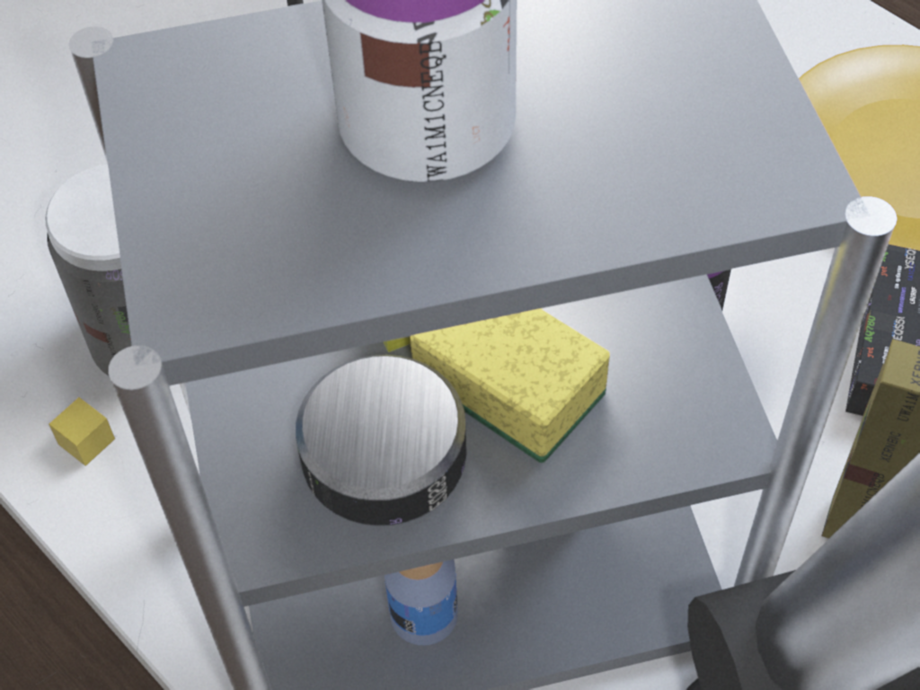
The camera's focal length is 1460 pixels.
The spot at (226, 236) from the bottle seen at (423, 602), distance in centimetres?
34.3
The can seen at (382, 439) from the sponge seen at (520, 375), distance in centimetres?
7.7
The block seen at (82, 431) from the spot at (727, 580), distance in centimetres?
44.1
